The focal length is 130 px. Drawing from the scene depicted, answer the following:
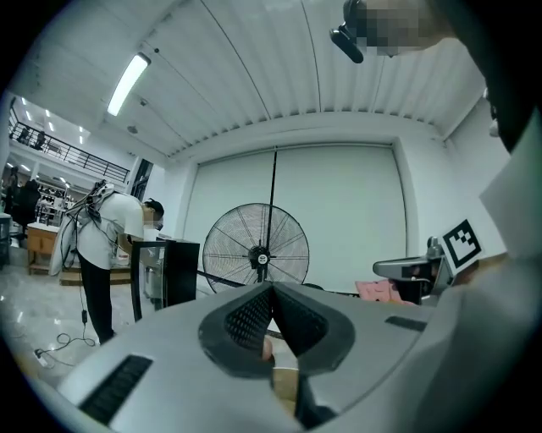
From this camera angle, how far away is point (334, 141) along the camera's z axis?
1.787m

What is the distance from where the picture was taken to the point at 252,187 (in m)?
2.162

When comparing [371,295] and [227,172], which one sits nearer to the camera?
[371,295]

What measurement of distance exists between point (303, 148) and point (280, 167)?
51.5cm

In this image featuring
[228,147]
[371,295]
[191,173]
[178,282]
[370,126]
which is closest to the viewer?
[371,295]

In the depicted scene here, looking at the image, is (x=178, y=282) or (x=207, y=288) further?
(x=207, y=288)

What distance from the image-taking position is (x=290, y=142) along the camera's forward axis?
1986 mm

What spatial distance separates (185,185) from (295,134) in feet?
8.389

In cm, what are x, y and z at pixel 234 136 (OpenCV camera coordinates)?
(-71.4, -155.0, 215.7)

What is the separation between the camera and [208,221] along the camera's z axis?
234.9cm

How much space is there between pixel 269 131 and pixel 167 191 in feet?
9.562

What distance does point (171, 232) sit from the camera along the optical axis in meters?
2.387

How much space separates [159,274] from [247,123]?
8.596ft

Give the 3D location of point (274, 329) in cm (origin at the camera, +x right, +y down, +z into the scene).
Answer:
(4.2, 141.3, 129.6)

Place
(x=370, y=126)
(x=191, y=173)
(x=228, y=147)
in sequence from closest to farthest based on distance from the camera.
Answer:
(x=370, y=126) → (x=228, y=147) → (x=191, y=173)

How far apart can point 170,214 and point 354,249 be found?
357.5 centimetres

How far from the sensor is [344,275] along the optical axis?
138.1 cm

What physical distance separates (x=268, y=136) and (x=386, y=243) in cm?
234.8

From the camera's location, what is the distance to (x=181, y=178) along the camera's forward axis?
2.631 metres

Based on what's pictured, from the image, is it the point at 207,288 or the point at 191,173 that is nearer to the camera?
the point at 207,288

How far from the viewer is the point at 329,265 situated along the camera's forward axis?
58.06 inches

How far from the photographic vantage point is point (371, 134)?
4.714ft

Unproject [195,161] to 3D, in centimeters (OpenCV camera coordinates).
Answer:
(-184.4, -136.3, 267.9)
